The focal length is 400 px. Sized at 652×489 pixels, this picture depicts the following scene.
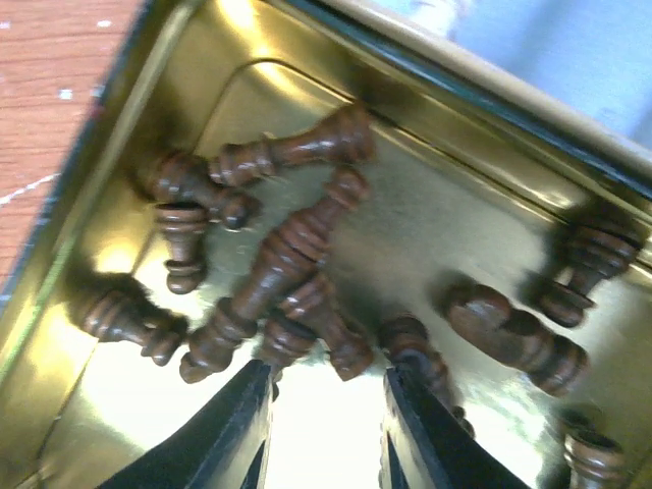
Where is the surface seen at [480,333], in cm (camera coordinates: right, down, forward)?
(4.3, 2.5, 11.1)

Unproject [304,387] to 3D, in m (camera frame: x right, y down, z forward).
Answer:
(-0.007, 0.048, 0.131)

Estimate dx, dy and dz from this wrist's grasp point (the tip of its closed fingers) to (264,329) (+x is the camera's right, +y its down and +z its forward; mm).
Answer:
(-20, -7, 22)

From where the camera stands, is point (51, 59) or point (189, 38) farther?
point (51, 59)

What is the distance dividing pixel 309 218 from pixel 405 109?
4.0cm

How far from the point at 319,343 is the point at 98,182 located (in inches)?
3.09

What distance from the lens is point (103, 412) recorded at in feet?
0.451

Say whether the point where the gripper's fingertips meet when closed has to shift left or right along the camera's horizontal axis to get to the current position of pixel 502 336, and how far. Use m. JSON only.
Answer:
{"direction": "right", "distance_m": 0.047}

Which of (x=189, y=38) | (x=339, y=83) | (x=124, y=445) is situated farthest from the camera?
(x=124, y=445)

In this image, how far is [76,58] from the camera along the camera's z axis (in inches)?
5.23

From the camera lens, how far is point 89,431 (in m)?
0.138

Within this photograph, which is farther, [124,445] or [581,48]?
[124,445]

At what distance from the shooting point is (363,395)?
130mm

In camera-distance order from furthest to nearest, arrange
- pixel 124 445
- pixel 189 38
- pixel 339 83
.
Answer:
pixel 124 445
pixel 339 83
pixel 189 38

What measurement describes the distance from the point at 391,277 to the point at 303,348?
35 millimetres

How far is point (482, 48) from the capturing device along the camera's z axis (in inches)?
4.72

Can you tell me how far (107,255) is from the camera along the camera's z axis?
0.113 m

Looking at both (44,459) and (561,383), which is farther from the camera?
(44,459)

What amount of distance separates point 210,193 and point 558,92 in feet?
0.356

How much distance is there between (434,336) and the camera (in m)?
0.126

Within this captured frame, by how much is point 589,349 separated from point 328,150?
100mm

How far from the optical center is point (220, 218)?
0.118 metres

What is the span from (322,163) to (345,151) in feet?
0.054

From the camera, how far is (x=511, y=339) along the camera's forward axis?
0.354 ft

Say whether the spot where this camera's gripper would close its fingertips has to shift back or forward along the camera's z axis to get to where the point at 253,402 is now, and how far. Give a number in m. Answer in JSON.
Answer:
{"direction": "back", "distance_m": 0.017}

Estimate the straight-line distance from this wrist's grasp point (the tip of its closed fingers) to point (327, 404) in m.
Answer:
0.041

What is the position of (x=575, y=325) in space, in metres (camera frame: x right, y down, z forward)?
(0.070, 0.023, 0.110)
